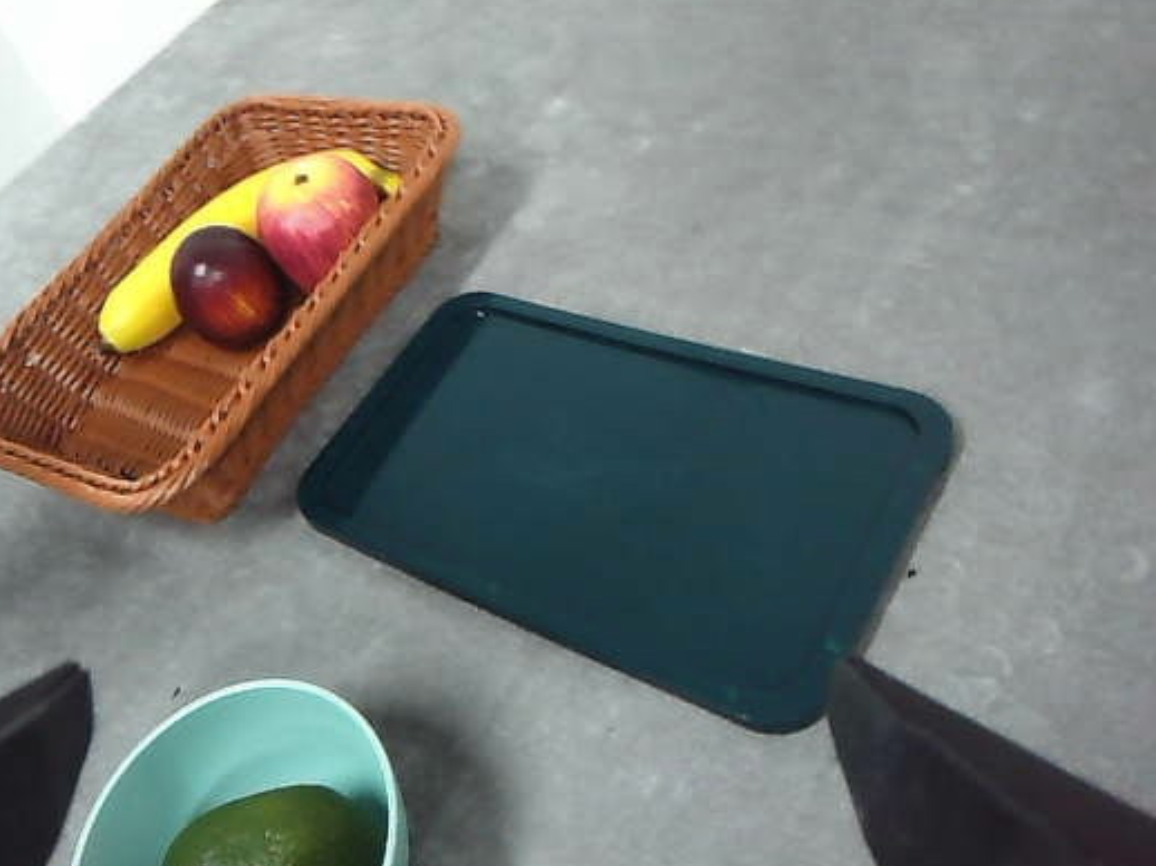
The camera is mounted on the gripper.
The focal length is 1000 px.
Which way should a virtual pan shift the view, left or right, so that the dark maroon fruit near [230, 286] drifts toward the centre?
Left
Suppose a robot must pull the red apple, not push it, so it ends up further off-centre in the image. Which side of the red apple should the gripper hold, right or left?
Left
